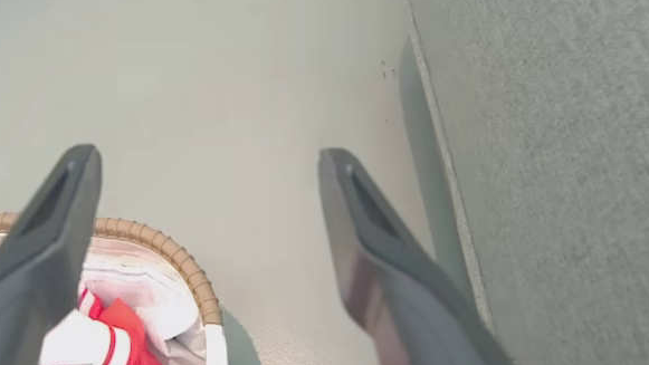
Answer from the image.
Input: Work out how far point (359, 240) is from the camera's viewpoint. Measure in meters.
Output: Roughly 0.092 meters.
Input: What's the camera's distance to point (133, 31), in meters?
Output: Roughly 0.558 meters.
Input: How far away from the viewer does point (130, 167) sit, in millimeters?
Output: Roughly 488 millimeters.
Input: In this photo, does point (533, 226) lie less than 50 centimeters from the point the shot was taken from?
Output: Yes.
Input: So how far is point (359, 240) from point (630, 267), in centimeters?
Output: Roughly 13.7 centimeters.
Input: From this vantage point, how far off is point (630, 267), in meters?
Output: Roughly 0.198 meters.
